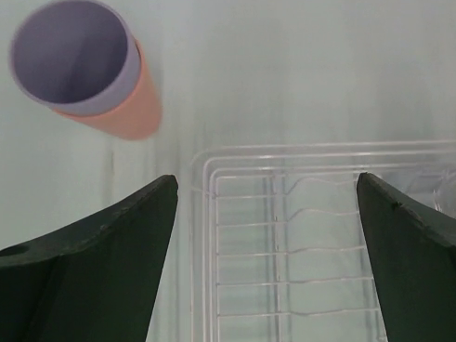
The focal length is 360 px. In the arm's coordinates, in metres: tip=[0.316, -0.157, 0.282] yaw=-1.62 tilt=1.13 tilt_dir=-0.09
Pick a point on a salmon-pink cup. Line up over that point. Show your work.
Salmon-pink cup: pixel (76, 61)
Going straight down, the gripper lands at: (245, 212)
Offset right in the picture ≈ -0.149 m
Offset up in the picture ≈ 0.120 m
Picture right, in the arm's axes = (cos(yaw), sin(yaw)) = (cos(-1.62), sin(-1.62)) = (-0.049, -0.999)
Picture up, in the arm's axes = (-sin(yaw), cos(yaw)) = (0.999, -0.049)
Move = offset right * picture right + offset up * picture up = -0.149 * (-0.049, -0.999) + 0.120 * (0.999, -0.049) = (0.127, 0.143) m
Target = tip + move = (0.316, -0.157) + (0.127, 0.143) = (0.443, -0.014) m
Distance to move = sqrt(0.127^2 + 0.143^2) = 0.191 m
Already lined up (within 0.02 m)? 0.191 >= 0.02, so no
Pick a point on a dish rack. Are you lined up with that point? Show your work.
Dish rack: pixel (282, 284)
Going straight down, the gripper lands at: (245, 212)
Offset right in the picture ≈ 0.042 m
Offset up in the picture ≈ -0.077 m
Picture right, in the arm's axes = (cos(yaw), sin(yaw)) = (cos(-1.62), sin(-1.62)) = (-0.049, -0.999)
Picture up, in the arm's axes = (-sin(yaw), cos(yaw)) = (0.999, -0.049)
Move = offset right * picture right + offset up * picture up = 0.042 * (-0.049, -0.999) + (-0.077) * (0.999, -0.049) = (-0.079, -0.038) m
Target = tip + move = (0.316, -0.157) + (-0.079, -0.038) = (0.237, -0.195) m
Distance to move = sqrt((-0.079)^2 + (-0.038)^2) = 0.088 m
Lined up (within 0.02 m)? 0.088 >= 0.02, so no
